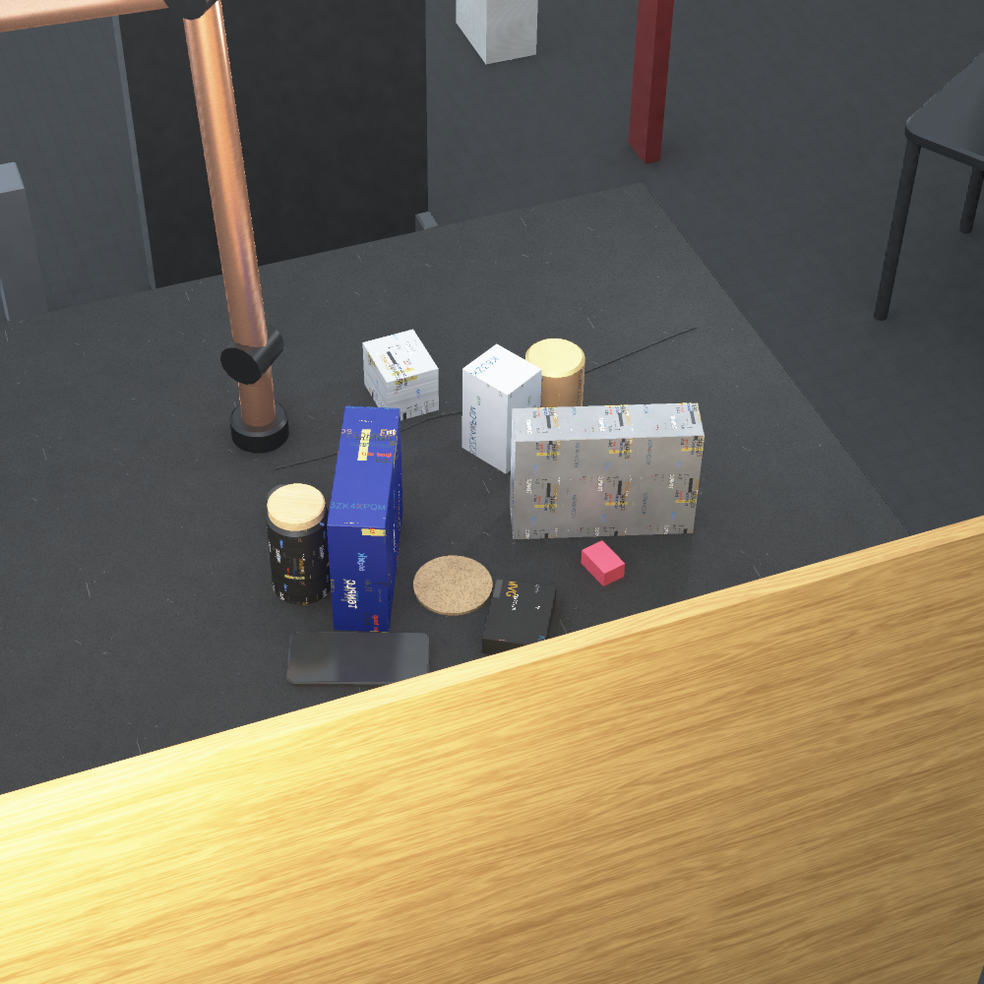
1. which one closer to camera, pixel (x=68, y=77) or the coaster at (x=453, y=585)? Reply in plain English.
Of pixel (x=68, y=77) and the coaster at (x=453, y=585), the one in front from the camera's view is the coaster at (x=453, y=585).
2. distance camera pixel (x=291, y=428)
Reply in plain English.
The scene depth at pixel (x=291, y=428) is 8.0 ft.
3. depth from camera for the box at (x=604, y=470)
Reply in plain English.
The box at (x=604, y=470) sits 7.3 ft from the camera.
4. Now find how far the jar at (x=298, y=543) is from the coaster at (x=453, y=585). Reply in plain English.
As the crow flies, the coaster at (x=453, y=585) to the jar at (x=298, y=543) is 0.7 ft.
5. Between pixel (x=39, y=456) and the block at (x=602, y=563), what's the distance? Reply in plain English.
A straight line from pixel (x=39, y=456) to the block at (x=602, y=563) would be 2.4 ft long.
6. what's the real distance pixel (x=291, y=428) to pixel (x=622, y=471)
Reply in plain English.
A straight line from pixel (x=291, y=428) to pixel (x=622, y=471) would be 1.5 ft long.
7. Range to the block at (x=602, y=563)? Reply in plain English.
Measured from the camera, the block at (x=602, y=563) is 7.3 ft away.
8. In three-dimensional space, how far apart are the box at (x=604, y=470) and pixel (x=68, y=77)? Reply in plain English.
Between the box at (x=604, y=470) and pixel (x=68, y=77), the distance is 9.1 ft.
